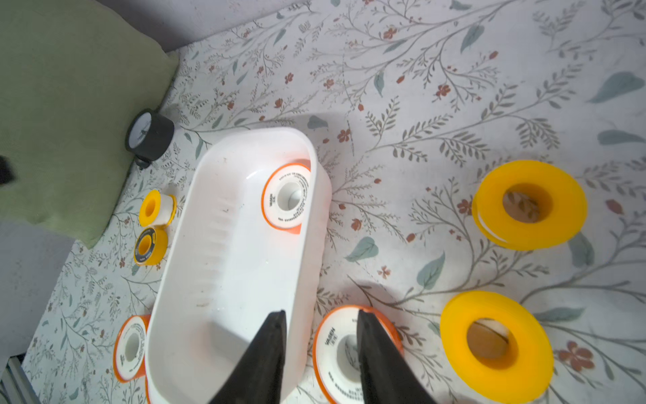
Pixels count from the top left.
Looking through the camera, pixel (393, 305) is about 19.7 centimeters away.
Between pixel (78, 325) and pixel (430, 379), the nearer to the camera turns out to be pixel (430, 379).
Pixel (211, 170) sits 27.5 centimeters from the camera.
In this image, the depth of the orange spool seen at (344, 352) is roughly 19.9 centimeters.
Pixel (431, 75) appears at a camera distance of 24.1 centimeters.
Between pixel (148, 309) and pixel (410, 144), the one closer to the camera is pixel (410, 144).
